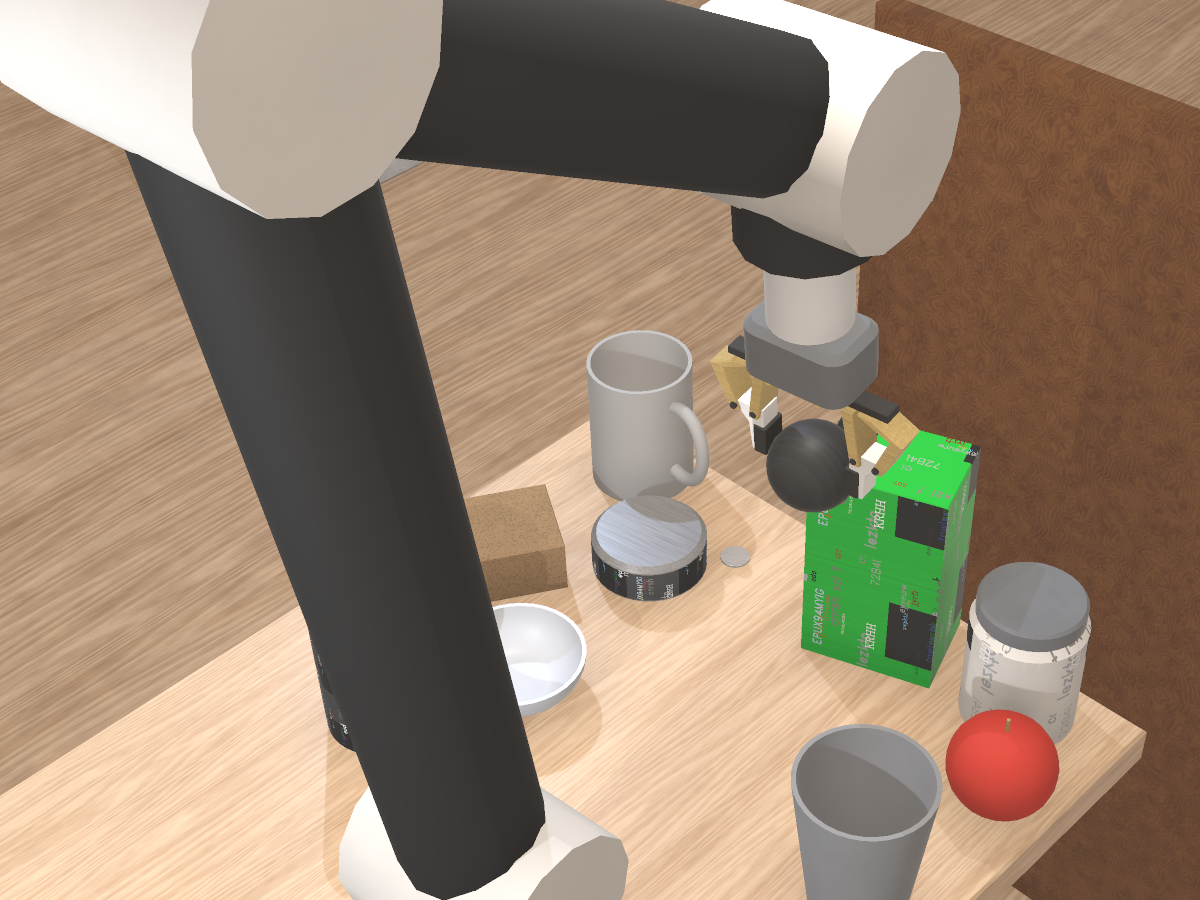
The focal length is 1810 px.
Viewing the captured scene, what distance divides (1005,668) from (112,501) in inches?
67.11

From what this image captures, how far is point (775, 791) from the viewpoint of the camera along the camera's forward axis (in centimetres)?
117.2

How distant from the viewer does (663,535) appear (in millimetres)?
1313

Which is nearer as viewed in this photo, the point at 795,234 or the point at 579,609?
the point at 795,234

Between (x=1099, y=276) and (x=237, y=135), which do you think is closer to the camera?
(x=237, y=135)

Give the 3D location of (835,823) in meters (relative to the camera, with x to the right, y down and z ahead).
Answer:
(0.144, 0.228, 1.103)

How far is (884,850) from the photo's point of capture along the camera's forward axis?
39.68 inches

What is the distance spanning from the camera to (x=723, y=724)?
3.995ft

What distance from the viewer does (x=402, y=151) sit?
26.27 inches

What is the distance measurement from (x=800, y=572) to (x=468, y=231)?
1.829 metres

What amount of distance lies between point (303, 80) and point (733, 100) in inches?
10.73

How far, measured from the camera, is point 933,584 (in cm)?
117.3

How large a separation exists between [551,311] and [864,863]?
6.297 feet

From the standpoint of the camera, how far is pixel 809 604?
123.8 centimetres

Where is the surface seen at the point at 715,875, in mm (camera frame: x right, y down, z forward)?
(72, 265, 1123)

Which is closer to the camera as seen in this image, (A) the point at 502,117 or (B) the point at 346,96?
(B) the point at 346,96

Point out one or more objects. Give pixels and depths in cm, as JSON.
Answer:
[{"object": "coin", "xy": [735, 556], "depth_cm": 134.1}, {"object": "box", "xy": [893, 563], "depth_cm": 117.8}]

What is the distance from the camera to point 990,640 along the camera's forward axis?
3.742 ft
